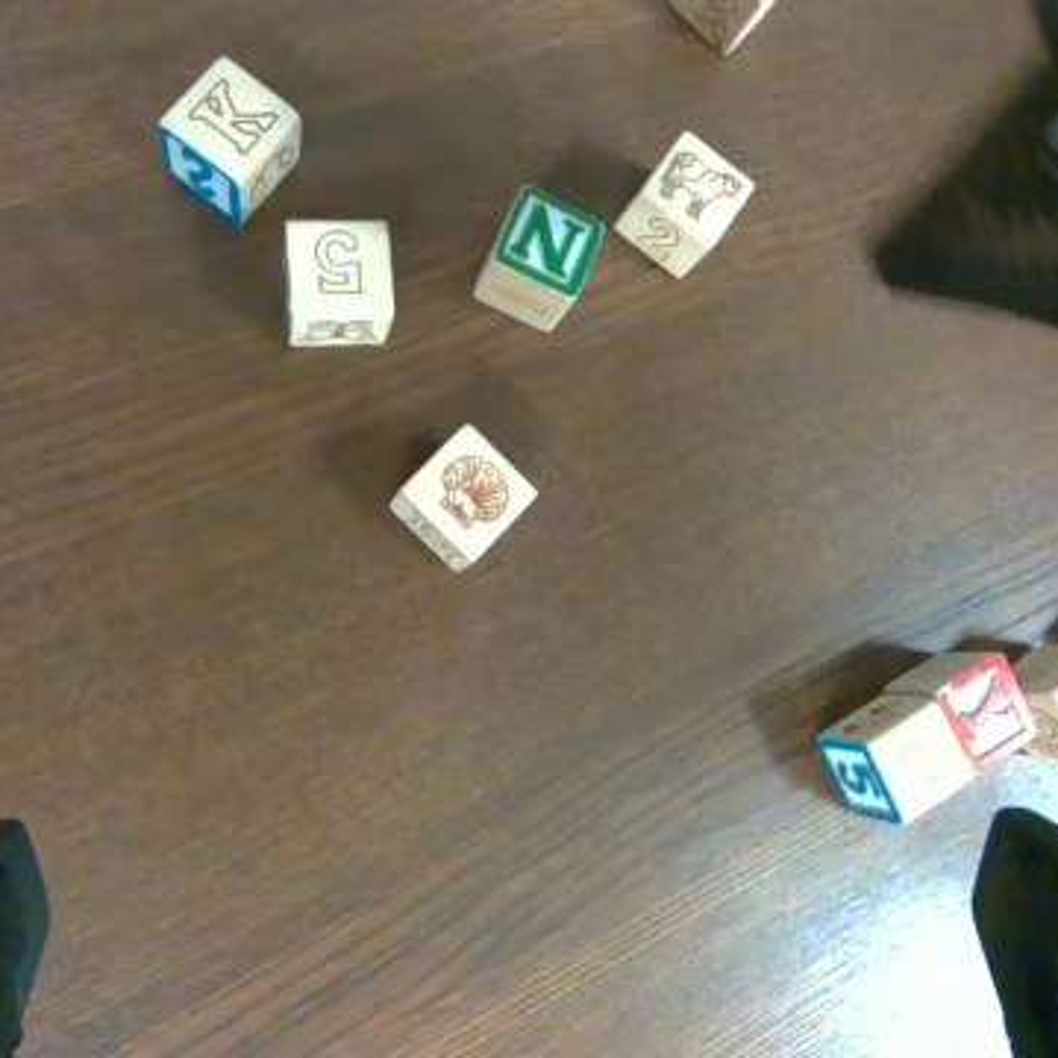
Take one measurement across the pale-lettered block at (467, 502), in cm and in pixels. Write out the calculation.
Actual size ~ 3.1 cm
Edges: (427, 462), (502, 537)
Size in the image = sqrt((502 - 427)**2 + (537 - 462)**2) = 106 px
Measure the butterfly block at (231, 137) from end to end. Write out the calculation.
Actual size ~ 3.9 cm
Edges: (188, 187), (272, 92)
Size in the image = sqrt((272 - 188)**2 + (187 - 92)**2) = 127 px
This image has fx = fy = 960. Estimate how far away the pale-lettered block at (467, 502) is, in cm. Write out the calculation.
Distance from the camera = focal length * actual size / size in the image = 960 * 3.1 / 106 = 28.1 cm
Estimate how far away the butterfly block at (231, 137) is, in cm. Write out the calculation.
Distance from the camera = focal length * actual size / size in the image = 960 * 3.9 / 127 = 29.5 cm
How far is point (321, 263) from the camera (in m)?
0.281
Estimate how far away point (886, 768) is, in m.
0.298
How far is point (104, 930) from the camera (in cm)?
26.7
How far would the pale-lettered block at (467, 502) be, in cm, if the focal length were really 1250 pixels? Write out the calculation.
Distance from the camera = focal length * actual size / size in the image = 1250 * 3.1 / 106 = 36.6 cm
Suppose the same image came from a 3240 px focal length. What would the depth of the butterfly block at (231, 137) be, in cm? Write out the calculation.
Distance from the camera = focal length * actual size / size in the image = 3240 * 3.9 / 127 = 99.5 cm
